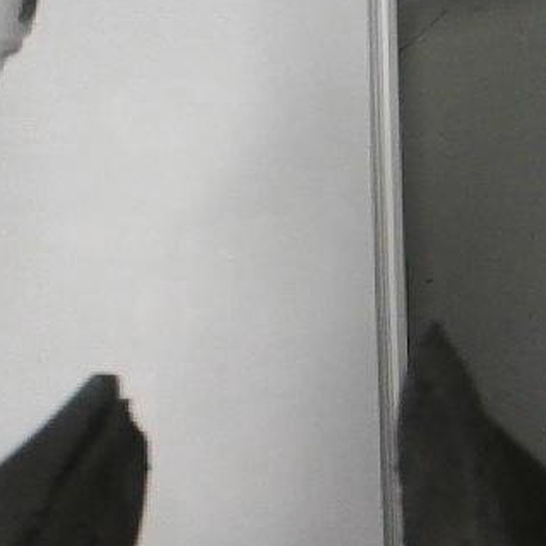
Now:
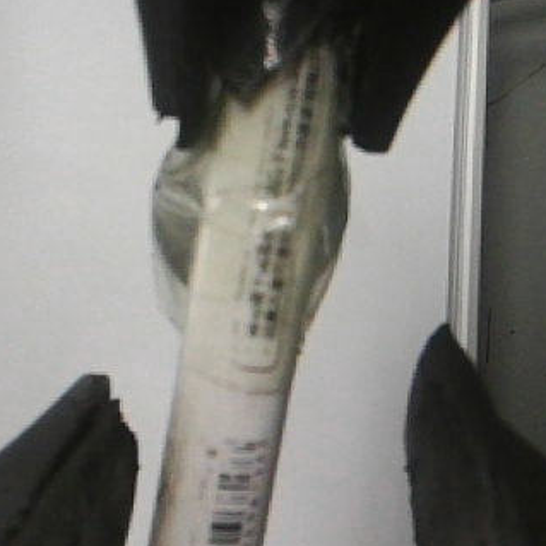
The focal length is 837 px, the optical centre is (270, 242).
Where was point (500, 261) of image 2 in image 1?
[414, 211]
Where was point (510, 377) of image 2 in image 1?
[430, 325]
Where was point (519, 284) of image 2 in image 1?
[433, 234]
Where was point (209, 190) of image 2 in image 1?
moved
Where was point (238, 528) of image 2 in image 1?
moved
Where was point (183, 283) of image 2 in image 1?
moved
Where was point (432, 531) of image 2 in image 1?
on the gripper
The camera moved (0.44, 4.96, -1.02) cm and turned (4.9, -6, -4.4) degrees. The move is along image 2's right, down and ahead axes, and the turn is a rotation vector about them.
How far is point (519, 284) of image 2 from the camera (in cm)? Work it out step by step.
Match in image 1: (433, 234)
Lens distortion: small
Without the rotation = (433, 234) rotated by (-4.9, 6, 4.4) degrees = (524, 323)
Shift in y = 323 − 284 = 39 px
Pixels from centre = 323 − 242 = 81 px
Depth = (focal length × move down − pixels from centre × move ahead) ÷ shift = (837 × 4.96 − 81 × (-1.02)) ÷ 39 = (4151.52 − (-82.62)) ÷ 39 = 4234.14 ÷ 39 = 108.6 cm
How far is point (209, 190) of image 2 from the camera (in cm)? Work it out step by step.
Match in image 1: it moved, so can't triangulate
Depth ≈ 9.9 cm
